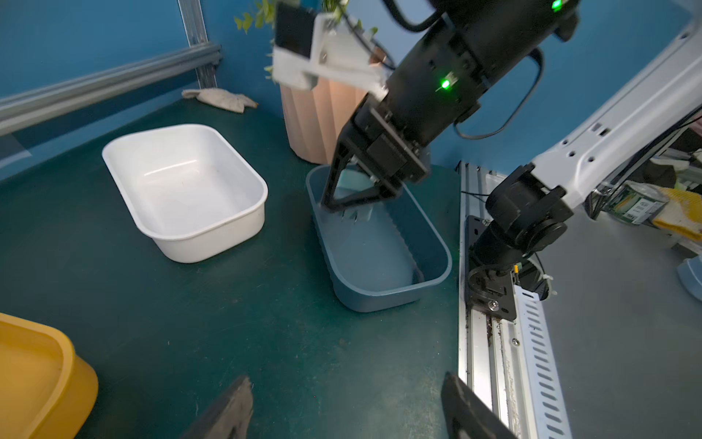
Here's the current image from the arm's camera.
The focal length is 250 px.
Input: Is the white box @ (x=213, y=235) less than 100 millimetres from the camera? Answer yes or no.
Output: no
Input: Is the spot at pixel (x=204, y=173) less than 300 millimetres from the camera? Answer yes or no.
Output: no
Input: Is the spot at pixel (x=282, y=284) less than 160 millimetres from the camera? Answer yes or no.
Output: no
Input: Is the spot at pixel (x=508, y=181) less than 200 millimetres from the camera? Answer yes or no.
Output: no
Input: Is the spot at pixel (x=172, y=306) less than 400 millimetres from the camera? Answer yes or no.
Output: yes
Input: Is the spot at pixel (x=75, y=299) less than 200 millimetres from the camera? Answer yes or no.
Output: no
